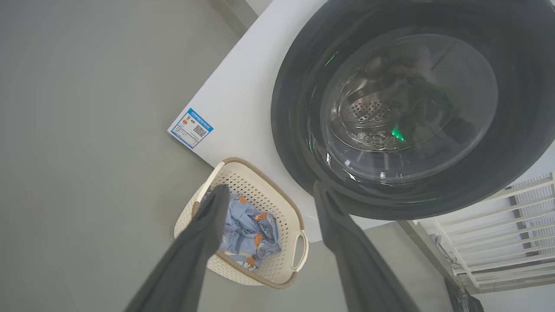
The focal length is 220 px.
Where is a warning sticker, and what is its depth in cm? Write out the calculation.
Location: (191, 130)
Edge pixels: (181, 119), (202, 139)
Span in the image = sqrt((202 - 181)**2 + (139 - 119)**2) = 29 px
Physical span ~ 6.3 cm
Depth = focal length * physical span / span in the image = 220 * 6.3 / 29 = 47.8 cm
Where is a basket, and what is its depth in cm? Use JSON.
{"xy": [236, 173], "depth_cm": 52.3}
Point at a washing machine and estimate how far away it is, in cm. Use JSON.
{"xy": [413, 100], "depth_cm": 40.5}
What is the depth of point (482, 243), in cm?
145.2
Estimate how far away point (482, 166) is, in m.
0.395
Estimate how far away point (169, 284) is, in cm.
6.5
